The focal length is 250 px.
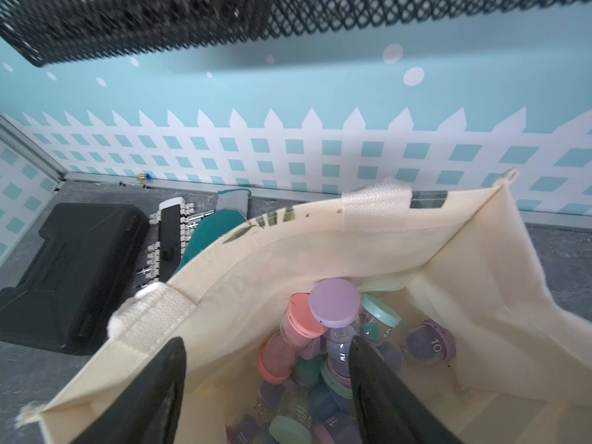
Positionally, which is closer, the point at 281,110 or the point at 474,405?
the point at 474,405

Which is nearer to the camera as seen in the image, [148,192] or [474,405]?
[474,405]

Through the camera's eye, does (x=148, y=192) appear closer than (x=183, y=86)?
No

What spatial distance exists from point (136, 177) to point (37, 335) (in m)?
0.347

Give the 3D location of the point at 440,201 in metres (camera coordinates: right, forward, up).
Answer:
(0.080, 0.150, 0.011)

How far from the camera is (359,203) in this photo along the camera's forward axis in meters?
0.156

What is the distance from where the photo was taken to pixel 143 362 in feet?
0.482

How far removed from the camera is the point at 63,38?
133 mm

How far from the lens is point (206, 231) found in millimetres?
425

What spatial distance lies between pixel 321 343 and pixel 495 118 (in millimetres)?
325

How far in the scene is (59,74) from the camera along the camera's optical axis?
0.369 m

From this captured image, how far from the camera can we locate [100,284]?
1.182 feet

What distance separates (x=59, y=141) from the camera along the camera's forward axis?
1.698 feet

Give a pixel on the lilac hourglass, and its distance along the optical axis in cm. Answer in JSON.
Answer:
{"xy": [335, 304], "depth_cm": 22.1}

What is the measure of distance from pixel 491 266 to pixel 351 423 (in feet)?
0.668

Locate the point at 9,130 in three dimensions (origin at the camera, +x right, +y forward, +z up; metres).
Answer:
(-0.656, 0.492, 0.195)

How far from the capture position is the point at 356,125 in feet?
1.195

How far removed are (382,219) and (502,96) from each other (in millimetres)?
261
